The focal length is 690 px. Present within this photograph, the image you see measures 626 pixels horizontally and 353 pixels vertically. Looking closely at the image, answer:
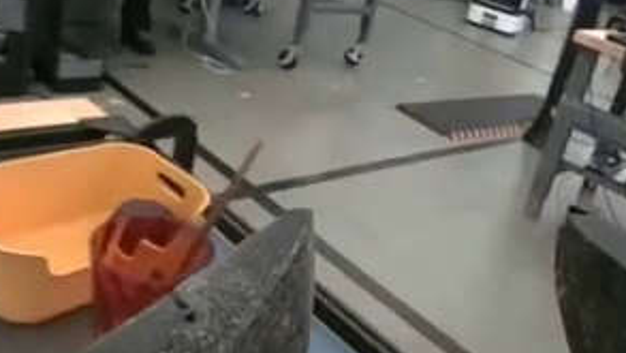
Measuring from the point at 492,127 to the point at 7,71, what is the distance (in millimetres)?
2419

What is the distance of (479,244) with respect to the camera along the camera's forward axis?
2574mm

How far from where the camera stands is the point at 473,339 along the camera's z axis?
2.06 m

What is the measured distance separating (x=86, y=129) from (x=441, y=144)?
267.8 cm

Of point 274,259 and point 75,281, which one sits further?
point 75,281

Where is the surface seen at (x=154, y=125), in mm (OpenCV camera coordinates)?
(-193, -65, 867)

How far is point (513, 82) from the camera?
4680 millimetres

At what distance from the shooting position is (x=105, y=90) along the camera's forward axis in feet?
10.37

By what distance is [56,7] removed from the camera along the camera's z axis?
295.0 centimetres

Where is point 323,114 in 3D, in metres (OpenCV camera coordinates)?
(0.061, -0.315, 3.440)

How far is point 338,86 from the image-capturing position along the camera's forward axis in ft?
12.59

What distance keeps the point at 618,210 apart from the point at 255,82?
74.61 inches

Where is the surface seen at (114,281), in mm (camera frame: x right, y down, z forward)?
(-133, 69, 485)

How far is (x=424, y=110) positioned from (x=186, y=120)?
2.99 meters

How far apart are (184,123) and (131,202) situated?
0.845 feet

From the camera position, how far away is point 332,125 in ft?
10.92

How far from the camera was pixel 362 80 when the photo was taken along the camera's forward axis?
157.58 inches

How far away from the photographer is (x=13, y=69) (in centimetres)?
293.5

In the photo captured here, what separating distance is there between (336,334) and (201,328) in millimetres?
591
